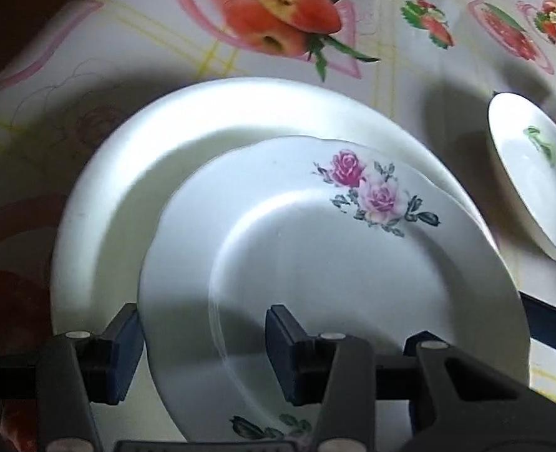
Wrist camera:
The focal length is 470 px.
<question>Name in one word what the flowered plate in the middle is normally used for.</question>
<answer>Serving</answer>
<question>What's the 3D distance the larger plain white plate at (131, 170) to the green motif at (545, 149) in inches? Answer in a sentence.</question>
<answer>The larger plain white plate at (131, 170) and the green motif at (545, 149) are 15.8 inches apart.</answer>
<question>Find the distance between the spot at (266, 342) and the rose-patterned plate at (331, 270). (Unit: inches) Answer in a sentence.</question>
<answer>The rose-patterned plate at (331, 270) lies at a distance from the spot at (266, 342) of about 2.0 inches.</answer>
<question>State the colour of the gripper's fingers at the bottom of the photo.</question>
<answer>The gripper's fingers are black.</answer>
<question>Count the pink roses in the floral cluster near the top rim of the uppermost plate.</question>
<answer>There are two pink roses in that cluster.</answer>
